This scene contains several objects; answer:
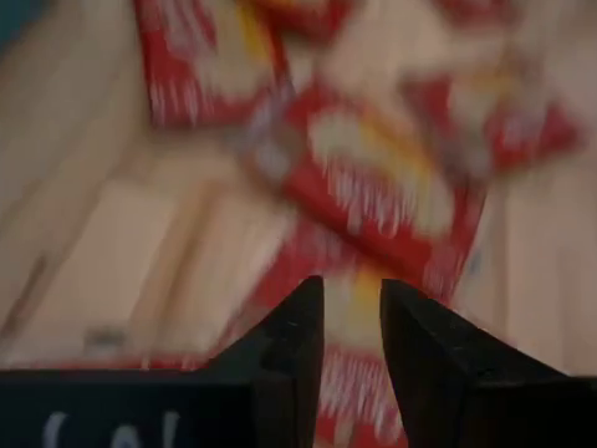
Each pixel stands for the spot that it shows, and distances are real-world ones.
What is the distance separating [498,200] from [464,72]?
128mm

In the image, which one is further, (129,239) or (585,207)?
(585,207)

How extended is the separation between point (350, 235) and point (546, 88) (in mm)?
286

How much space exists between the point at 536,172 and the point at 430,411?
326 mm

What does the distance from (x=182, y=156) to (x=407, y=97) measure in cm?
18.6

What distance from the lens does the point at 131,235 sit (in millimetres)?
225

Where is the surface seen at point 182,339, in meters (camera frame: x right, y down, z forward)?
(-0.060, 0.060, 0.211)

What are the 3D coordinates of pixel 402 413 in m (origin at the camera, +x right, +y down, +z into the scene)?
(0.023, 0.041, 0.086)

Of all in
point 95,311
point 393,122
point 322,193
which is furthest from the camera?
point 393,122

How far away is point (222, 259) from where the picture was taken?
9.18 inches

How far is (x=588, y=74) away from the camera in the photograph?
40.9 centimetres

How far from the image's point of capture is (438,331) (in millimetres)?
71

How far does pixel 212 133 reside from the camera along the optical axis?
26.4cm

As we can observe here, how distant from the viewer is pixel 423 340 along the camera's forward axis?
0.073 m

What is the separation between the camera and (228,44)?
0.296m

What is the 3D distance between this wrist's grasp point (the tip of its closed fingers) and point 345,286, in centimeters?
13.0

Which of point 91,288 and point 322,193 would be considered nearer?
point 91,288

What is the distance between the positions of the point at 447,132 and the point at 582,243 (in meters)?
0.145

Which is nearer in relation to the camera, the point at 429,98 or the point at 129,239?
the point at 129,239

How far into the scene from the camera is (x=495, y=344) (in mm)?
66

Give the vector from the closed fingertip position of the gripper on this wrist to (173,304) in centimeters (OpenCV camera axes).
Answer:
(-8.2, 2.2, 10.8)

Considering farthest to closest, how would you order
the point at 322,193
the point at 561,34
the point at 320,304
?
the point at 561,34
the point at 322,193
the point at 320,304

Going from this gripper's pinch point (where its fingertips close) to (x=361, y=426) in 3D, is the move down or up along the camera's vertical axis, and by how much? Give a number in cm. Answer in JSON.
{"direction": "down", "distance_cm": 8.5}

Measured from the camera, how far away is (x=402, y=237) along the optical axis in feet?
0.846

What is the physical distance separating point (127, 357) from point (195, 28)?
0.743 feet

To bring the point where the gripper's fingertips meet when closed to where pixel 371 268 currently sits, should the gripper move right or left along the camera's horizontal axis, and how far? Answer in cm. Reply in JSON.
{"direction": "right", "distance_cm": 2.8}

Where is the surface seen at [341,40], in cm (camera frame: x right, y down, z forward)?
(3.6, -15.0, 32.9)
